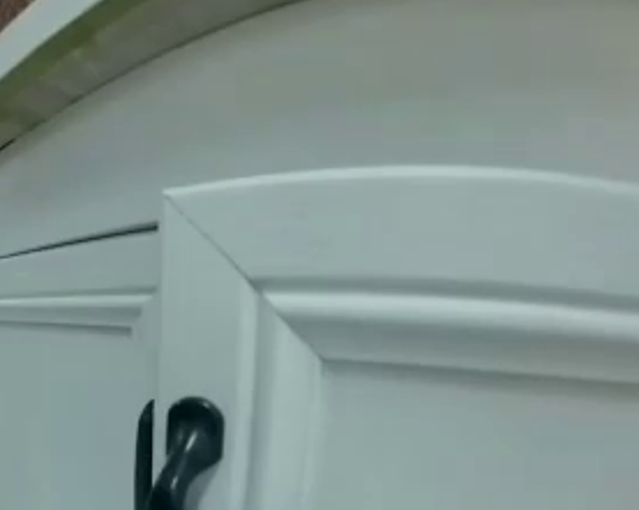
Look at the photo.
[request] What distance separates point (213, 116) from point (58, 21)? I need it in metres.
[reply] roughly 0.093m
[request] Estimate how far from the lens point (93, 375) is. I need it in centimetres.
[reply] roughly 15.2cm
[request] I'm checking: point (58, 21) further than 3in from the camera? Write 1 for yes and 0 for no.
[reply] 1
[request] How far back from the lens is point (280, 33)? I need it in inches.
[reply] roughly 5.7in
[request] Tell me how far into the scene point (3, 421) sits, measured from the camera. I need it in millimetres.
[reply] roughly 169mm
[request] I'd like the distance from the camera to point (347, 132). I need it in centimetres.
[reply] roughly 13.5cm
